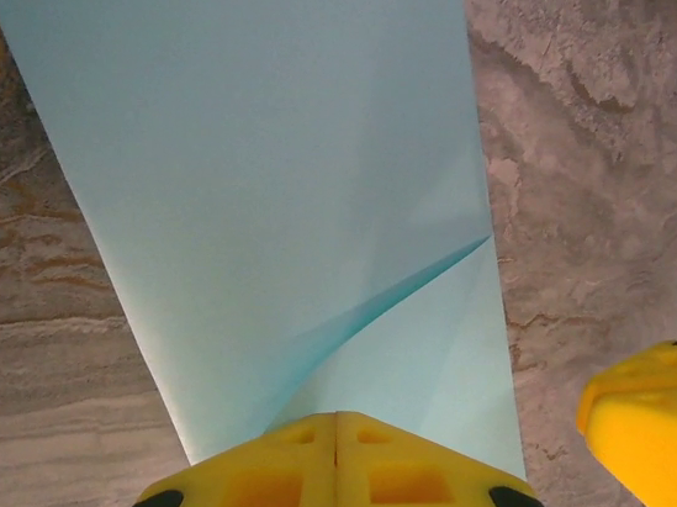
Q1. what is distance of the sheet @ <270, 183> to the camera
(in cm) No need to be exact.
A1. 10 cm

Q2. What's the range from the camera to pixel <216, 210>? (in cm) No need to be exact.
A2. 9 cm

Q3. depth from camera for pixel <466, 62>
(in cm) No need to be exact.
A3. 12 cm

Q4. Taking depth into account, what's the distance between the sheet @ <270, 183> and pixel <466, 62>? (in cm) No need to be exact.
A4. 6 cm

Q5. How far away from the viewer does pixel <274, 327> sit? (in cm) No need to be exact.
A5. 11 cm

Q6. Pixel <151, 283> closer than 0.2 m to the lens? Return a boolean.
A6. true

